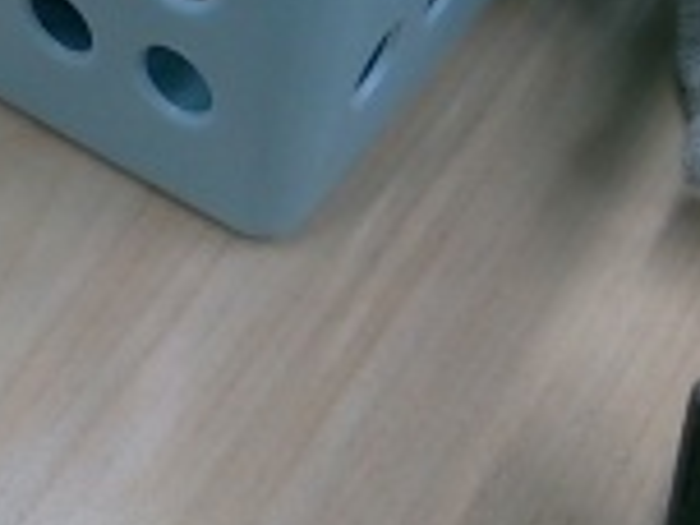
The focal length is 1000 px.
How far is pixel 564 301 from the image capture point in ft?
0.405

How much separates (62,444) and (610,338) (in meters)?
0.063

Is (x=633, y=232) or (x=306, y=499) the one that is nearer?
(x=306, y=499)

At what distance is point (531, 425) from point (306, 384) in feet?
0.081

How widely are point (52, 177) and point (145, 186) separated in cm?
1.1

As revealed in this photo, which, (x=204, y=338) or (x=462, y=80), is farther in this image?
(x=462, y=80)

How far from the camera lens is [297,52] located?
97mm

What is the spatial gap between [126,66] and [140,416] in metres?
0.038

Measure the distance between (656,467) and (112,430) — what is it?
0.058 metres

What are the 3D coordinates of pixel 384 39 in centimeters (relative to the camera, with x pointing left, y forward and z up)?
(-0.3, 11.2, 2.3)

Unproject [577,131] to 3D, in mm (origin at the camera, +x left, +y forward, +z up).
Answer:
(-28, 139, 16)

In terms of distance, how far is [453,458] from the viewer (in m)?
0.109

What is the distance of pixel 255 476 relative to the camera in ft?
0.339

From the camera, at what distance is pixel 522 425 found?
11.3 centimetres

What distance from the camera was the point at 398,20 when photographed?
0.369ft

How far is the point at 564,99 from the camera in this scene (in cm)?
14.2

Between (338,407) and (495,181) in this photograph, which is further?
(495,181)

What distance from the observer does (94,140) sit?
120mm

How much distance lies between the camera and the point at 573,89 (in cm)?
14.4

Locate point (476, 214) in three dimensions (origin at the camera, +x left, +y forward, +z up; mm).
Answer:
(-15, 129, 6)

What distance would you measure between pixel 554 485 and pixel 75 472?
1.99 inches
